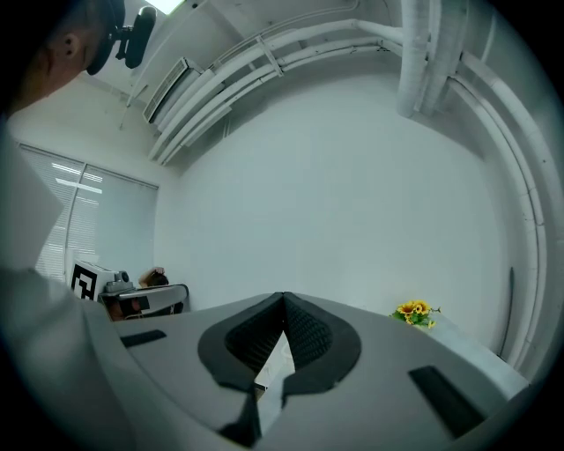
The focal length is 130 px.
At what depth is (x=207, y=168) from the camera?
4.281 feet

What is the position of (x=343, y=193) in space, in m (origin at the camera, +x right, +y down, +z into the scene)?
(0.334, -0.171, 0.691)

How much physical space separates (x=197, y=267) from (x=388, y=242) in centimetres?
149.3

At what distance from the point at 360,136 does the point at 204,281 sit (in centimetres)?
166.5

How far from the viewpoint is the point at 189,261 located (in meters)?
1.210

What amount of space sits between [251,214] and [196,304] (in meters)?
1.088

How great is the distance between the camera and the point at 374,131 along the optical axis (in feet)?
2.089

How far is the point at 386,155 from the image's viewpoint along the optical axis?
0.600m

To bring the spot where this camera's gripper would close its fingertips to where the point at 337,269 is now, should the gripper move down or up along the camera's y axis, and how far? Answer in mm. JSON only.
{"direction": "down", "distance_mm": 181}

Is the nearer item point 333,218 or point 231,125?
point 333,218

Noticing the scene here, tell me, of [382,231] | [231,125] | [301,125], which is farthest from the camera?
[231,125]

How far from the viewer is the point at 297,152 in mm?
854

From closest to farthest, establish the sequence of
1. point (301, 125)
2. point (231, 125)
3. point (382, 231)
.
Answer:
point (382, 231), point (301, 125), point (231, 125)

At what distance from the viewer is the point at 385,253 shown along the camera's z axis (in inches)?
21.88

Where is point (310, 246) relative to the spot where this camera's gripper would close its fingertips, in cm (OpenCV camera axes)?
(16.2, 7.0, 62.2)

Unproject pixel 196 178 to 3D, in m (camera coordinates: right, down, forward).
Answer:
(-1.024, -0.547, 1.382)

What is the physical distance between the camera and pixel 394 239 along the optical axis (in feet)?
1.789

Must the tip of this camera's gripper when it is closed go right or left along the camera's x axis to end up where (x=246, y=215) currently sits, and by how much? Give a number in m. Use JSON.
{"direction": "left", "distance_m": 0.262}

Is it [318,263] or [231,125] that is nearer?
[318,263]

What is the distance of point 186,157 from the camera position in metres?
1.670

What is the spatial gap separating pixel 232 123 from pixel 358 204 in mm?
1590

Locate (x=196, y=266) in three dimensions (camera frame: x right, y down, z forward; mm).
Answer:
(-851, 415, 1140)

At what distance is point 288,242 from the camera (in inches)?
30.94

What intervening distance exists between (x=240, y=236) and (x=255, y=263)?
0.234 metres

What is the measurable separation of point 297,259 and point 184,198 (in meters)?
1.593

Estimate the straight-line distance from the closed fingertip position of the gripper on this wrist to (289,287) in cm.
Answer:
71.0
